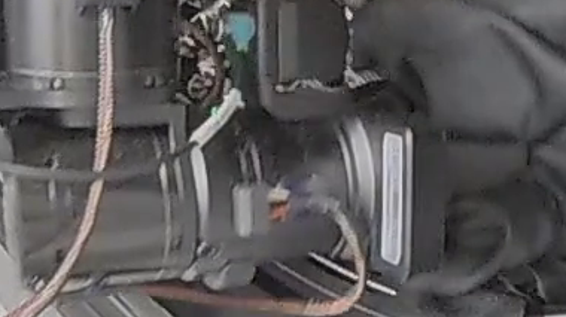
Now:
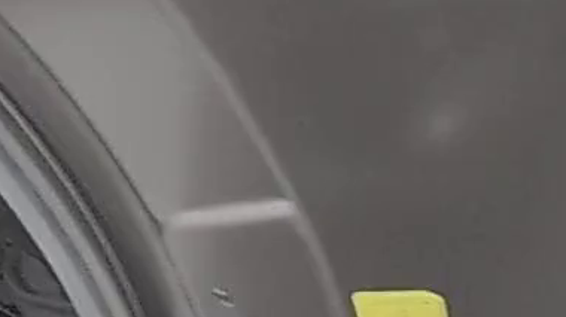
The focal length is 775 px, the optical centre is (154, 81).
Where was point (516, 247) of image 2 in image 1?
out of view
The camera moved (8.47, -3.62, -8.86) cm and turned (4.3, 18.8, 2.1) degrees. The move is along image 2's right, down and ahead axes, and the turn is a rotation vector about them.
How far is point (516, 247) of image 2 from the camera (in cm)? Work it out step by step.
Same point in image 1: out of view, so can't triangulate
Depth by eye ≈ 14.4 cm
